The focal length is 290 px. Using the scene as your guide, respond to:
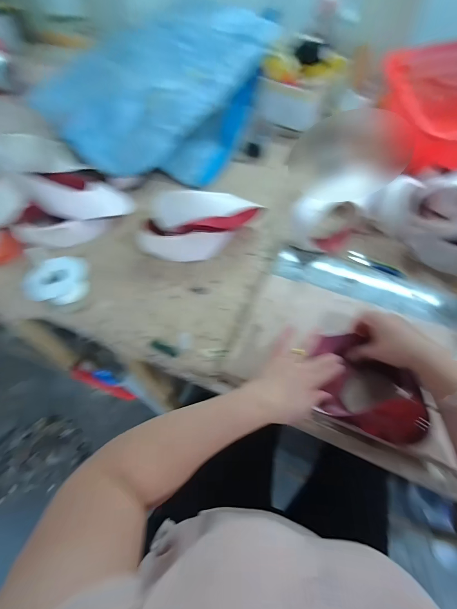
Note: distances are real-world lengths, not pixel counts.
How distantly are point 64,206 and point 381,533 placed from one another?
863 mm

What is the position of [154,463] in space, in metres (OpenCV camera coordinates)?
(-0.074, 0.161, 0.284)

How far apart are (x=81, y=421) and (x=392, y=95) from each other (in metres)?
1.412

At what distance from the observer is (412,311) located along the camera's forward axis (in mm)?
490

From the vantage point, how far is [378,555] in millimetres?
240

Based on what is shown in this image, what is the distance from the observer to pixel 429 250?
580 mm

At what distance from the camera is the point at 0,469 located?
3.375 feet

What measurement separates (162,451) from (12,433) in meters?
1.133

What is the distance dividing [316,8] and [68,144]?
78.4cm

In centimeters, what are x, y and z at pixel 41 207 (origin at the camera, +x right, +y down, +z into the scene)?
(-37.2, -19.2, 60.5)

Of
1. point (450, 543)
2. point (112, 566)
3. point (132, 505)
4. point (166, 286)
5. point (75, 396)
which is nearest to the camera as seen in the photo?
point (112, 566)

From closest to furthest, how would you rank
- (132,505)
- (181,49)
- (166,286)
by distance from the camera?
(132,505), (166,286), (181,49)

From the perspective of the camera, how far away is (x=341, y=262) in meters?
0.581

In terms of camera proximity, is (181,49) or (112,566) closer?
(112,566)

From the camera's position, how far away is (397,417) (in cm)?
34.8

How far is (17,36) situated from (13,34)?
0.013 meters

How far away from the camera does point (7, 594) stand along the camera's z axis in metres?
0.191

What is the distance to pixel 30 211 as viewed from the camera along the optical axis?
0.593m

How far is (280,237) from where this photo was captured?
2.032 feet

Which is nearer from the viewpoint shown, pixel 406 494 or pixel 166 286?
pixel 166 286

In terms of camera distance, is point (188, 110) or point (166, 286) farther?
point (188, 110)

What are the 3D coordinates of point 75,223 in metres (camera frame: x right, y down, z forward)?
(-0.316, -0.165, 0.622)

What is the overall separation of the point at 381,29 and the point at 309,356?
98.4 centimetres
